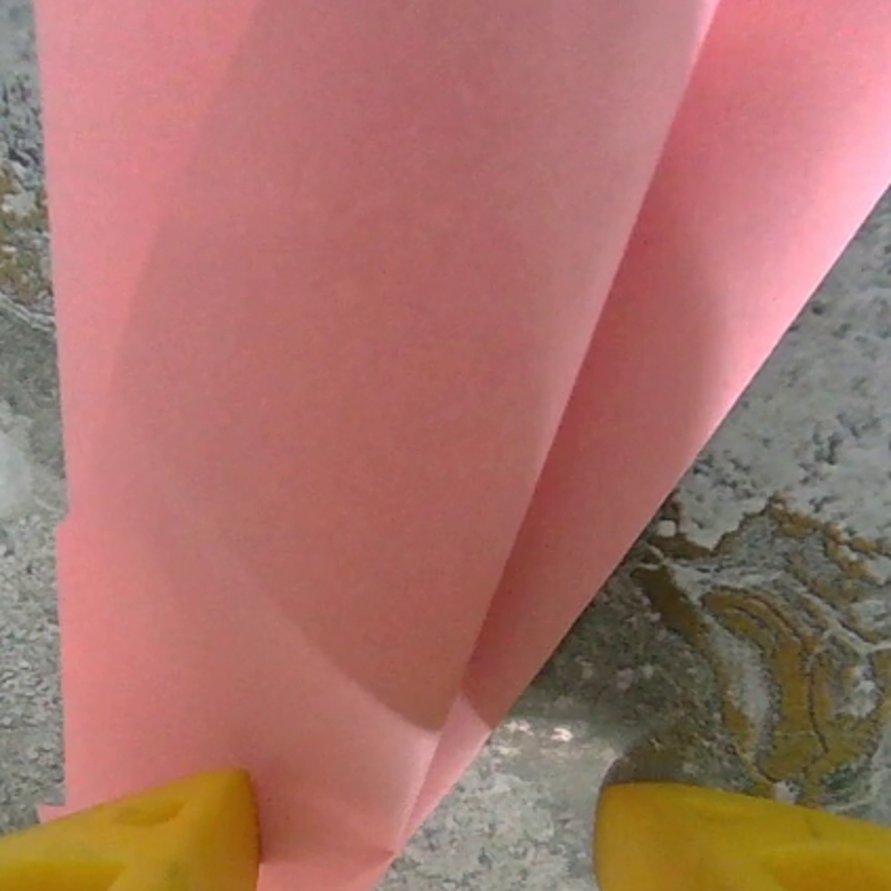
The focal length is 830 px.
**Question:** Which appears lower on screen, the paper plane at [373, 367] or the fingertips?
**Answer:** the fingertips

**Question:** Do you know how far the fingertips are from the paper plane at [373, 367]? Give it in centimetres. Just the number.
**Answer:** 5.1

